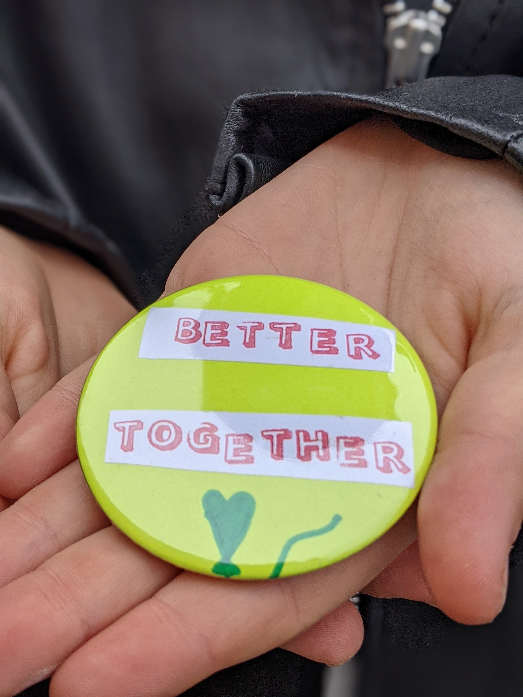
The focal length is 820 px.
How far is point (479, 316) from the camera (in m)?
0.176
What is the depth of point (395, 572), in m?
0.179
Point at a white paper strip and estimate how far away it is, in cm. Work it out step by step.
Pixel: (264, 445)
Edges: (107, 435), (411, 454)
Size in the image = sqrt((411 - 107)**2 + (454 - 435)**2) = 305 px
Actual size ~ 6.3 cm
Distance from the camera = focal length * actual size / size in the image = 820 * 6.3 / 305 = 16.9 cm
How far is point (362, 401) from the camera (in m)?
0.176
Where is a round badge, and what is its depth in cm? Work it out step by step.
Pixel: (255, 426)
Edges: (79, 438), (434, 415)
Size in the image = sqrt((434 - 79)**2 + (438 - 415)**2) = 356 px
Actual size ~ 7.5 cm
Distance from the camera = focal length * actual size / size in the image = 820 * 7.5 / 356 = 17.3 cm
